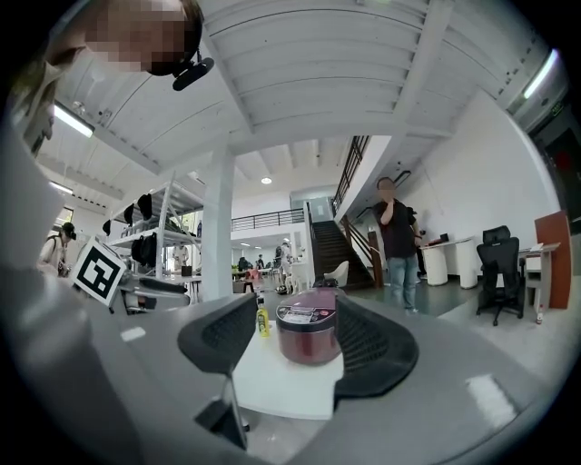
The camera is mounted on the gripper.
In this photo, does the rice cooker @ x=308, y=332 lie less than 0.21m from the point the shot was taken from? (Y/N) N
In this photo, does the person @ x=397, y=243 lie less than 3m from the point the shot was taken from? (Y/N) Y
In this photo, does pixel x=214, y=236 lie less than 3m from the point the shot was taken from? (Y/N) Y
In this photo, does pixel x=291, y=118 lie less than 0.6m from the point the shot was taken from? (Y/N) N
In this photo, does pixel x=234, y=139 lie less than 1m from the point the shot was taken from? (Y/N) N
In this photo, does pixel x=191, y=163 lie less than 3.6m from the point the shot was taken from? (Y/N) Y
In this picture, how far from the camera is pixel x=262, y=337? 0.57m
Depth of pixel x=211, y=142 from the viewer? 1.59m
